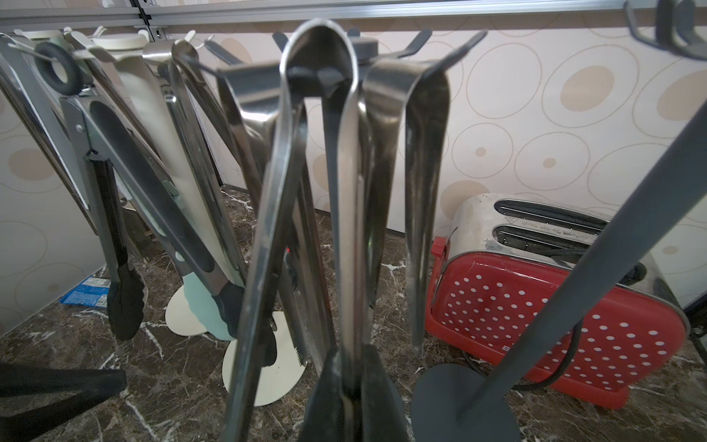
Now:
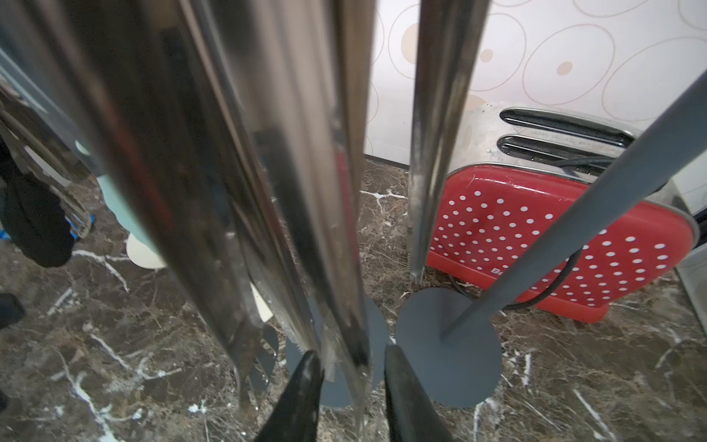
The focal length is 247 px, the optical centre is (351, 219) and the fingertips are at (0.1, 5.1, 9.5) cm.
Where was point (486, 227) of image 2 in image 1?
[491, 307]
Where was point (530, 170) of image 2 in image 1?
[522, 259]
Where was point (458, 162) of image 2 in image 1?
[459, 248]
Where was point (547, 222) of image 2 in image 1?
[543, 305]
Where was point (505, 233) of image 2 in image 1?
[508, 313]
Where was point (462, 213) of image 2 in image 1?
[467, 293]
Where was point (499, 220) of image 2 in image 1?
[501, 301]
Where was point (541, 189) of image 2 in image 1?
[535, 276]
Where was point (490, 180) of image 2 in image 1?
[488, 266]
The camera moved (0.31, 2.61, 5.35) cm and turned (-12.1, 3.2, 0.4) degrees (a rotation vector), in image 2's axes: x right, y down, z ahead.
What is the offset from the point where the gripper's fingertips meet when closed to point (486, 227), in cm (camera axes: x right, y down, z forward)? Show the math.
In image 1: (491, 307)
Lens distortion: small, but non-square pixels can throw off triangulation
Depth ~ 29.8 cm
Right of the camera = (x - centre x) * depth / focal length = (486 - 351) * 29.8 / 247 = 16.3 cm
Down from the camera = (y - centre y) * depth / focal length = (227 - 219) * 29.8 / 247 = 1.0 cm
From the fingertips = (right, down, depth) - fingertips = (16.3, 1.0, 29.8) - (0.1, 5.1, 9.5) = (16.2, -4.1, 20.3) cm
Between the fingers? no
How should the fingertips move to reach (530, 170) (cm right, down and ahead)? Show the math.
In image 1: (522, 259)
Lens distortion: small, but non-square pixels can throw off triangulation
Depth ~ 25.2 cm
Right of the camera ~ 18.2 cm
Down from the camera ~ -4.6 cm
From the fingertips = (right, down, depth) - fingertips = (18.2, -4.6, 25.2) - (0.1, 5.1, 9.5) = (18.1, -9.7, 15.7) cm
Between the fingers? no
